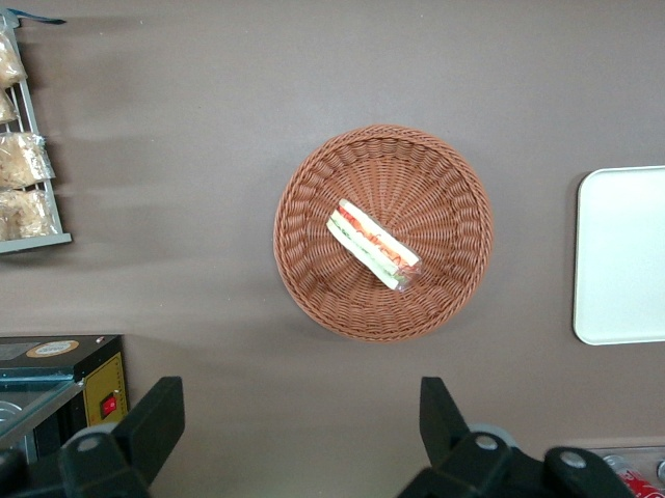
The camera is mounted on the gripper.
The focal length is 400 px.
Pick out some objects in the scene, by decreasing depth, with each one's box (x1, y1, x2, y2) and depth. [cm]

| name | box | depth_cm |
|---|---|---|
| white tray | [574, 166, 665, 344] | 60.9 |
| brown wicker basket | [274, 126, 493, 341] | 57.3 |
| gray wire rack | [0, 7, 72, 253] | 55.7 |
| packaged bread | [0, 190, 57, 240] | 54.7 |
| packaged bread | [0, 132, 54, 189] | 54.0 |
| packaged bread | [326, 199, 421, 290] | 49.4 |

